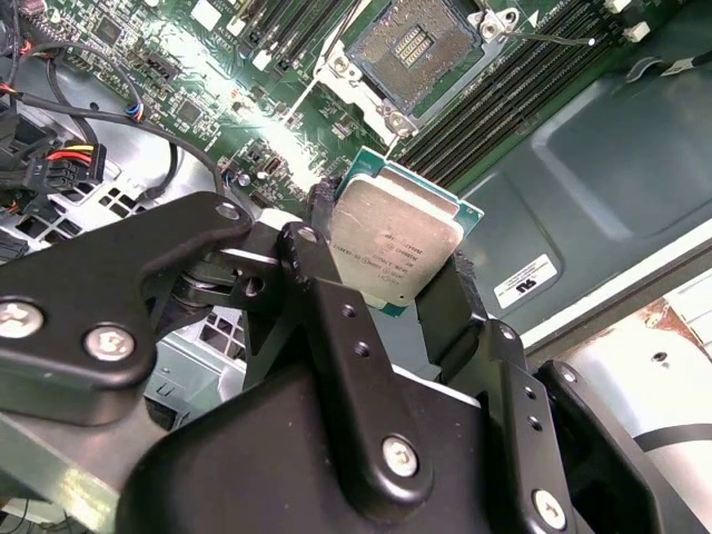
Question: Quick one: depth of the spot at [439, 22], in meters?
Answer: Approximately 0.24 m.

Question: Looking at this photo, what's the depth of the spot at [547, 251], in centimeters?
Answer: Approximately 21 cm.

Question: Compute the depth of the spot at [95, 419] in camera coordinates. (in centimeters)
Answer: Approximately 6 cm.

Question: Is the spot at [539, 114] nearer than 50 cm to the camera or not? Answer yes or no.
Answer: Yes.

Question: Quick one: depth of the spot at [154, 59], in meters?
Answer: Approximately 0.25 m.

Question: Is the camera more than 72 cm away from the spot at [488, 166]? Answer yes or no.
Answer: No.

